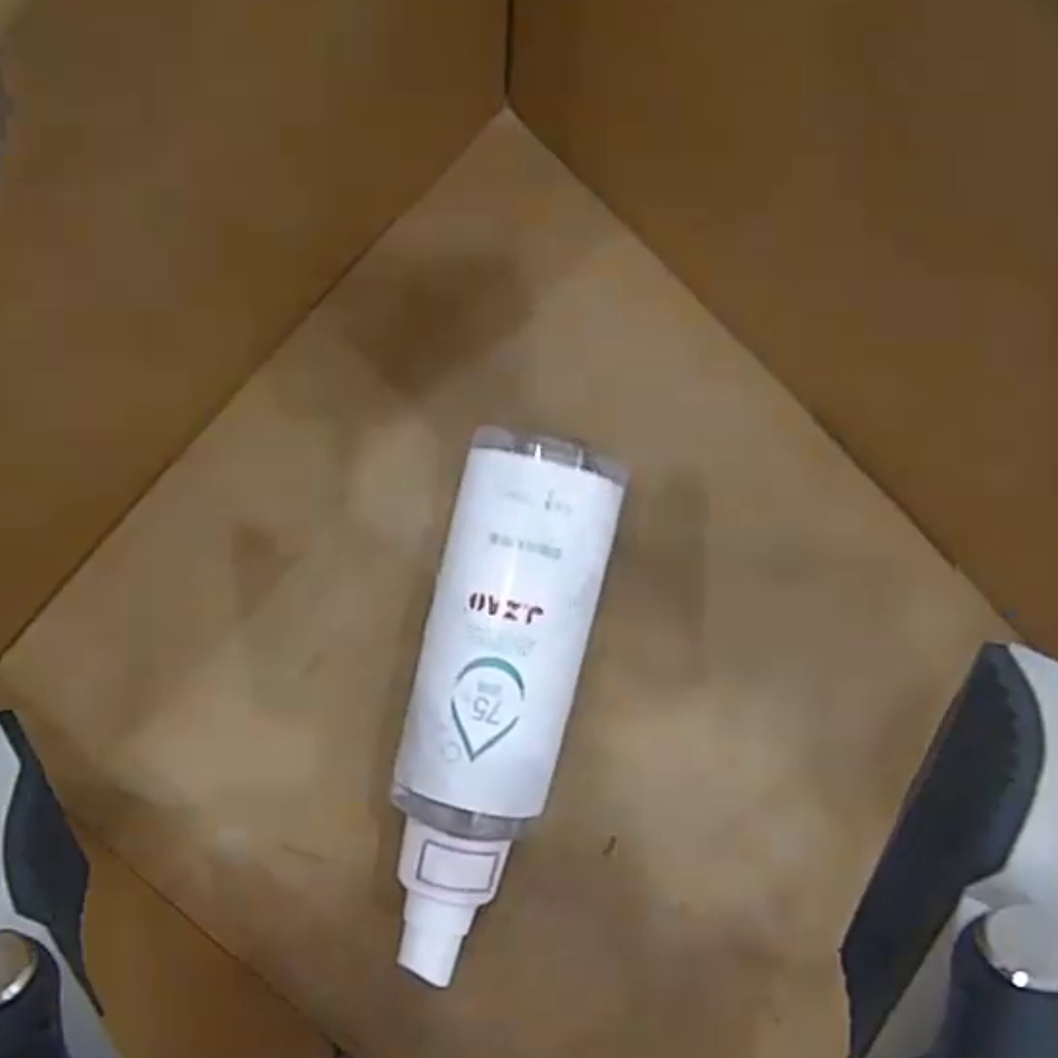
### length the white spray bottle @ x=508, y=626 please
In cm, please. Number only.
13.7

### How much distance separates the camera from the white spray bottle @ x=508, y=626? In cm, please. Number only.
21.8

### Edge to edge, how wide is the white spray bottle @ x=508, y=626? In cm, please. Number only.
3.8

